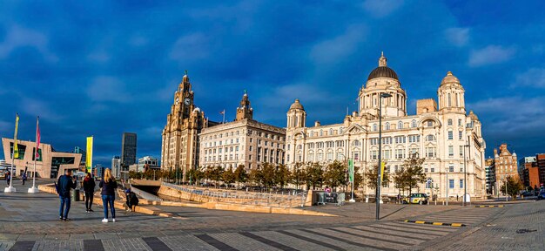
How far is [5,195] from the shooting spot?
31.7 meters

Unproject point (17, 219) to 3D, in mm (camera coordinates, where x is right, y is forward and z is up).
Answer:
(-10208, 15117, -3752)

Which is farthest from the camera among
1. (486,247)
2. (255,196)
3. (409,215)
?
(255,196)

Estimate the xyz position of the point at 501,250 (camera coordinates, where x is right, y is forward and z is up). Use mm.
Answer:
(7033, 11562, -3830)

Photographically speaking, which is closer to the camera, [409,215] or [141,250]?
[141,250]

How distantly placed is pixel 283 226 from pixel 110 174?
7831 mm

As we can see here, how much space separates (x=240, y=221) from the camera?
18.2 meters

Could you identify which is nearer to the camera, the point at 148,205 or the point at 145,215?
the point at 145,215

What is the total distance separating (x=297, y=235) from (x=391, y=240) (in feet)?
11.6

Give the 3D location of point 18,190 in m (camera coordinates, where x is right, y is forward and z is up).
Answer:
(-28.03, 41.66, -7.16)

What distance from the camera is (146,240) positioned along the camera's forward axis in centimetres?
1159

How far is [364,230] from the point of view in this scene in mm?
17344

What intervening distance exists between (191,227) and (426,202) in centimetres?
5026

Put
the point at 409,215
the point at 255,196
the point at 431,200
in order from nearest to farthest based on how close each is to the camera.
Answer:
the point at 409,215 < the point at 255,196 < the point at 431,200

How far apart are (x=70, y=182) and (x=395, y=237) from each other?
533 inches

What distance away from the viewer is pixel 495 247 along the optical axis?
1229 centimetres

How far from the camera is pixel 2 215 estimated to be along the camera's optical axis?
16.1 metres

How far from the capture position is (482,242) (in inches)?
531

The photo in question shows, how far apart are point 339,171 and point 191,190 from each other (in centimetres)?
2890

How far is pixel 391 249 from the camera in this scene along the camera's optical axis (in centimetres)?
1196

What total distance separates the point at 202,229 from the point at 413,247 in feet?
25.0

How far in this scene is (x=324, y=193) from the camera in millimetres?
37500

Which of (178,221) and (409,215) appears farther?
(409,215)
